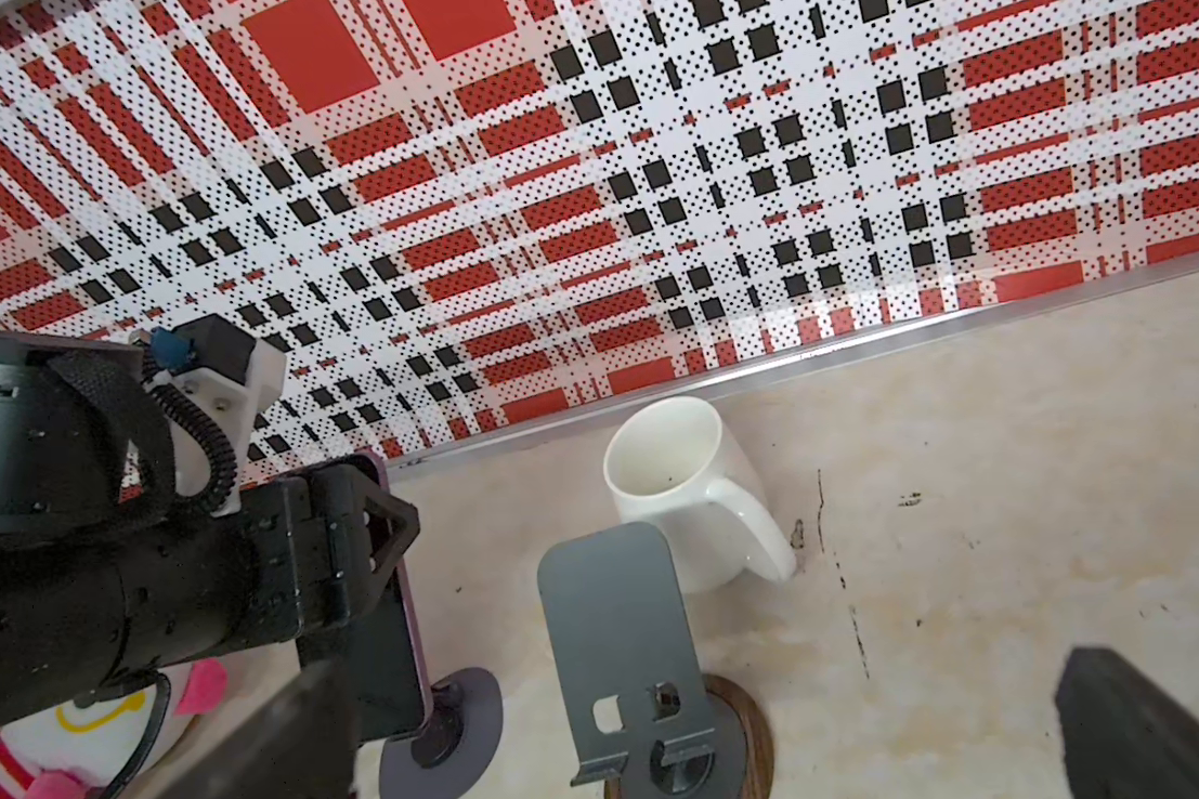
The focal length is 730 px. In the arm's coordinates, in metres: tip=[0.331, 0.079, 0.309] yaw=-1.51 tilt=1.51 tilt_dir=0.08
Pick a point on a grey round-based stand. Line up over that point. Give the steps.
Grey round-based stand: at (431, 764)
Going straight down, the gripper lands: below the picture
Gap right in the picture: about -0.275 m
Gap up in the picture: about 0.195 m
Picture right, in the arm's axes = (cos(yaw), sin(yaw)) = (cos(-1.51), sin(-1.51)) = (0.061, -0.998)
Picture up, in the arm's axes = (-sin(yaw), cos(yaw)) = (0.998, 0.061)
Move = gap right * picture right + gap up * picture up = -0.275 * (0.061, -0.998) + 0.195 * (0.998, 0.061) = (0.178, 0.286) m
Target = tip + move = (0.331, 0.079) + (0.178, 0.286) = (0.509, 0.365) m
Distance to move = sqrt(0.178^2 + 0.286^2) = 0.337 m
Already lined up (within 0.02 m)? 0.337 >= 0.02, so no
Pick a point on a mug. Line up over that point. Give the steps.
Mug: at (669, 440)
Going straight down, the gripper lands: below the picture
Gap right in the picture: about -0.096 m
Gap up in the picture: about 0.324 m
Picture right, in the arm's axes = (cos(yaw), sin(yaw)) = (cos(-1.51), sin(-1.51)) = (0.061, -0.998)
Picture up, in the arm's axes = (-sin(yaw), cos(yaw)) = (0.998, 0.061)
Move = gap right * picture right + gap up * picture up = -0.096 * (0.061, -0.998) + 0.324 * (0.998, 0.061) = (0.317, 0.116) m
Target = tip + move = (0.331, 0.079) + (0.317, 0.116) = (0.648, 0.195) m
Distance to move = sqrt(0.317^2 + 0.116^2) = 0.338 m
Already lined up (within 0.02 m)? 0.338 >= 0.02, so no
